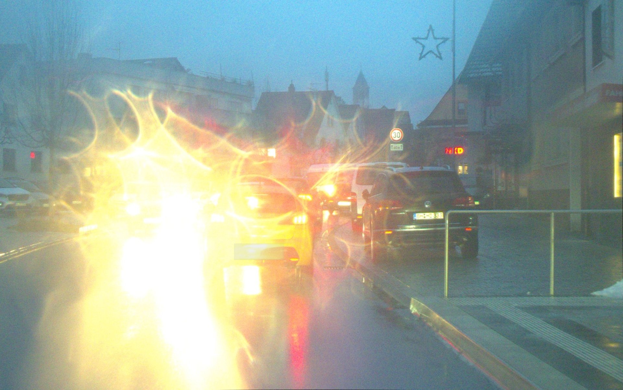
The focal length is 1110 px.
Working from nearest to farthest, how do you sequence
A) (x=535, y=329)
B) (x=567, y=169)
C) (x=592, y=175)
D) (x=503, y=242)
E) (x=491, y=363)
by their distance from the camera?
(x=491, y=363) < (x=535, y=329) < (x=503, y=242) < (x=592, y=175) < (x=567, y=169)

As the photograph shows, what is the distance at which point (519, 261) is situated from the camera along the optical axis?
19.6 meters

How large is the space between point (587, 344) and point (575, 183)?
21.8 m

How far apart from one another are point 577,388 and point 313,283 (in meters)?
9.06

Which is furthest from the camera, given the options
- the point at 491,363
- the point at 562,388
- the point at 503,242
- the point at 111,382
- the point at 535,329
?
the point at 503,242

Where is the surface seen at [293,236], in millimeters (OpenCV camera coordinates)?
(-230, 670, 16387)

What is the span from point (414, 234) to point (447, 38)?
795 inches

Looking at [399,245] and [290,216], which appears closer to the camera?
[290,216]

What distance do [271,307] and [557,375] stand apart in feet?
28.5

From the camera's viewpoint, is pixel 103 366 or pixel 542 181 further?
pixel 542 181

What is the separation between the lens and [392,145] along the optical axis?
47.9 metres

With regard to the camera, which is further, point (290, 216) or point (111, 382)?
point (290, 216)

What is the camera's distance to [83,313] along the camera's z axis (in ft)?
41.7

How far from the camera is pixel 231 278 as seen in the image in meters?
16.2

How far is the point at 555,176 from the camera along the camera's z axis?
113ft

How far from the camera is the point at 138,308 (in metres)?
12.8

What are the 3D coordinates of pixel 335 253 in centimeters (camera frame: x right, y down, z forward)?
(38, 91, 1621)

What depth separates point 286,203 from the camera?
1638cm

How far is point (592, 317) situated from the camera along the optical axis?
36.9 feet

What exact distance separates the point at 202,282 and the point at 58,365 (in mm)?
7225

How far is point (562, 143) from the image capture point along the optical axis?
33.4 m

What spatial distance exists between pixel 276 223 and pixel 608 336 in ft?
23.9

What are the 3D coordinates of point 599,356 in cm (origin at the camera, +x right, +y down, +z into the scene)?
(229, 130, 879)
